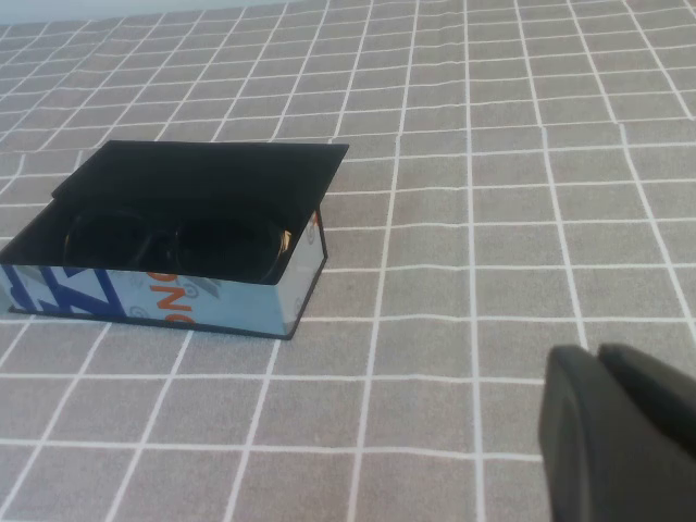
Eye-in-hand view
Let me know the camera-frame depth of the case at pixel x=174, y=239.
Around 0.343 metres.
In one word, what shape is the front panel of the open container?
Rectangular
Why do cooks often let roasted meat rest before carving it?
To help it keep its juices
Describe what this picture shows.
An open case with a dark inside and a pair of dark glasses in it sits on a greyish surface with white lines, with a blurry dark gripper part at the lower right.
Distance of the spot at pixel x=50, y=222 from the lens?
Around 0.374 metres.
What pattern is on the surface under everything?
It has a grid of white lines on a greyish background.
